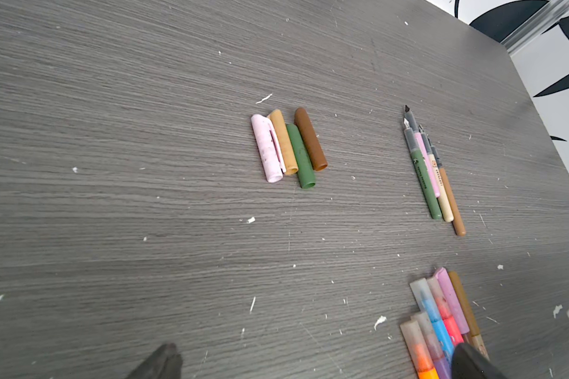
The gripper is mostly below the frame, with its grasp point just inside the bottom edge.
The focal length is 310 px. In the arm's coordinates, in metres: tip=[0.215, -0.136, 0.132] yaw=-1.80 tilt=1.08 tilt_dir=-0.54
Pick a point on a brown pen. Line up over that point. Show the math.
Brown pen: pixel (455, 210)
Where the gripper would land: (207, 375)
Offset right in the image ≈ 0.262 m
Offset up in the image ≈ 0.160 m
Image right, in the arm's axes = (cos(yaw), sin(yaw)) = (cos(-1.80), sin(-1.80)) = (-0.227, -0.974)
Image up, in the arm's axes = (-sin(yaw), cos(yaw)) = (0.974, -0.227)
Move = offset right · image right + offset up · image up = 0.262 · (-0.227, -0.974) + 0.160 · (0.974, -0.227) = (0.096, -0.292) m
Target = tip + move = (0.215, -0.136) + (0.096, -0.292) = (0.311, -0.428) m
Length of the move = √(0.096² + (-0.292)²) = 0.307 m
Lined up to begin with (within 0.02 m)? 0.307 ≥ 0.02, so no
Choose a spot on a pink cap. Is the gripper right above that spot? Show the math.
Pink cap: pixel (265, 132)
Where the gripper would land: (207, 375)
Offset right in the image ≈ 0.019 m
Offset up in the image ≈ 0.171 m
Image right, in the arm's axes = (cos(yaw), sin(yaw)) = (cos(-1.80), sin(-1.80)) = (-0.227, -0.974)
Image up, in the arm's axes = (-sin(yaw), cos(yaw)) = (0.974, -0.227)
Move = offset right · image right + offset up · image up = 0.019 · (-0.227, -0.974) + 0.171 · (0.974, -0.227) = (0.162, -0.057) m
Target = tip + move = (0.215, -0.136) + (0.162, -0.057) = (0.377, -0.193) m
Length of the move = √(0.162² + (-0.057)²) = 0.172 m
Lined up (within 0.02 m)? 0.172 ≥ 0.02, so no
